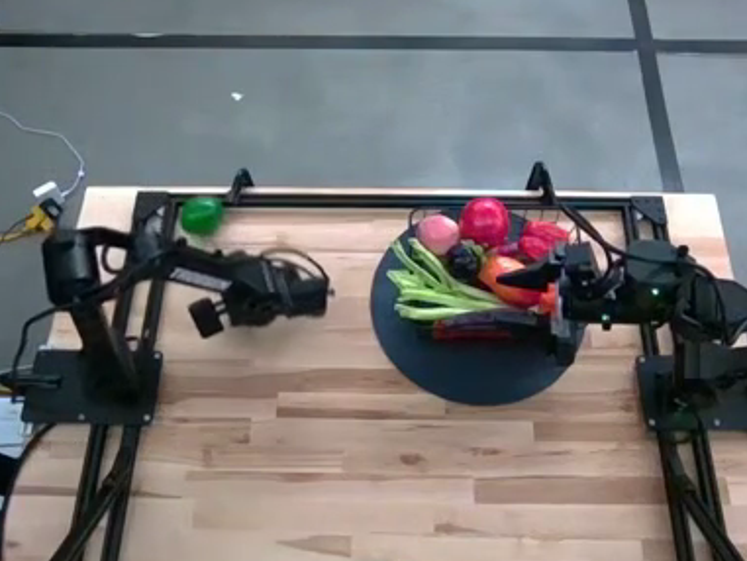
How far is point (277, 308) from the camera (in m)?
0.908
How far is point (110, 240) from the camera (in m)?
0.750
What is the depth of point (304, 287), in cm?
95.2
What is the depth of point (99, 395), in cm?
92.1
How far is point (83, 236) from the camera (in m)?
0.732
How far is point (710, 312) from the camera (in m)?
0.740
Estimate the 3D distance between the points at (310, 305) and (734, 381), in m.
0.630
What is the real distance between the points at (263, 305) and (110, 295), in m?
0.217
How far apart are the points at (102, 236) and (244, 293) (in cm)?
19.7
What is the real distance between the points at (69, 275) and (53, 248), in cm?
4.4
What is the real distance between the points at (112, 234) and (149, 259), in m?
0.059
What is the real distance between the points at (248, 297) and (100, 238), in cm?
20.7
